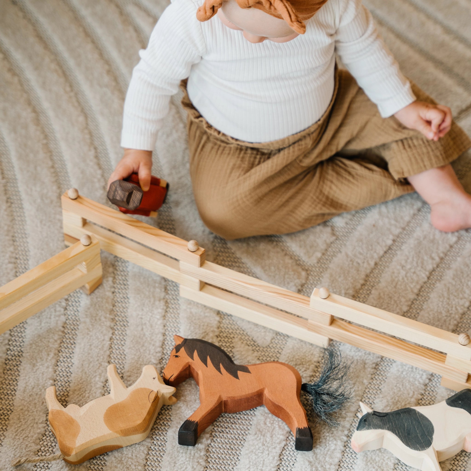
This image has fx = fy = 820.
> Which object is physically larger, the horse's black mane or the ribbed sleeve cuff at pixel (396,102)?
I'd go with the horse's black mane.
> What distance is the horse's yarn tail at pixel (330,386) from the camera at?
The horse's yarn tail at pixel (330,386) sits about 825 mm away.
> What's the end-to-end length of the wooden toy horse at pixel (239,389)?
That's around 173 mm.
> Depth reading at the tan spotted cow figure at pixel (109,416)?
Somewhere near 786 mm.
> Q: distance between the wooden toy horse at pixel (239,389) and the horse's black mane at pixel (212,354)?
It comes to 46 mm.
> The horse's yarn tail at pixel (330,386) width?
Probably around 48 mm.
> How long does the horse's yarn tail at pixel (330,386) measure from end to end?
75 mm or so.
